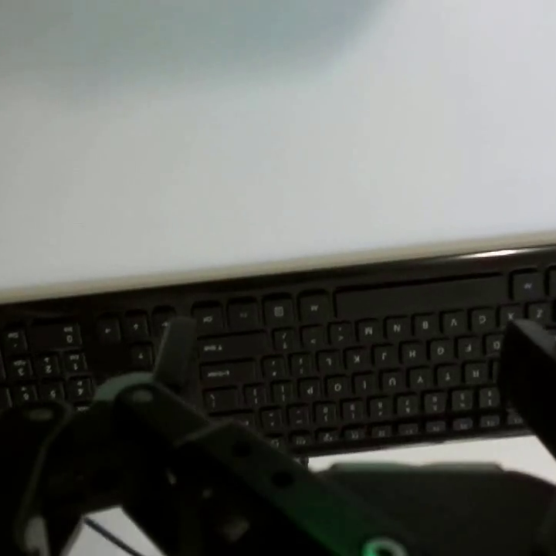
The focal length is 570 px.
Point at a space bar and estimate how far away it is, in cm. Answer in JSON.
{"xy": [423, 296], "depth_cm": 37.5}
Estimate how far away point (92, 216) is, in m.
0.378
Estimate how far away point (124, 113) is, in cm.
35.7
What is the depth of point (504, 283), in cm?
37.3
